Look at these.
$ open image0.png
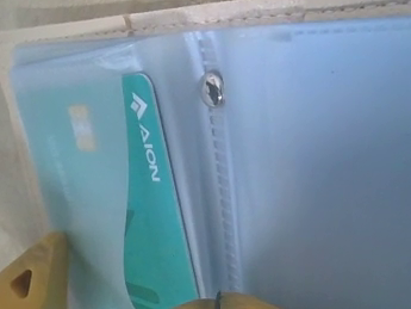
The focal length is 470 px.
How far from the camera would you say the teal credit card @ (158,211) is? ~4.2 in
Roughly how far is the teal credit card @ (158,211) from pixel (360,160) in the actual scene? ~2.0 in
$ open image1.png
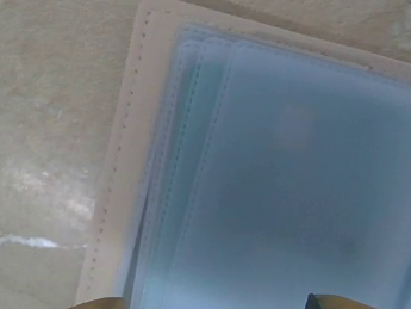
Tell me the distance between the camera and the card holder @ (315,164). ~4.6 in
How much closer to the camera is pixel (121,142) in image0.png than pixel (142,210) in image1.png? 0.9 in
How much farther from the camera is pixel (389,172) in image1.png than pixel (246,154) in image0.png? 1.0 in
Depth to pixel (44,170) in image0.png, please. ~5.3 in
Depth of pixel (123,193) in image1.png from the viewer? ~5.2 in
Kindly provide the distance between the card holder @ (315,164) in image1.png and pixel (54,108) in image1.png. ~2.9 in
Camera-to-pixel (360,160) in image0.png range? ~2.9 in
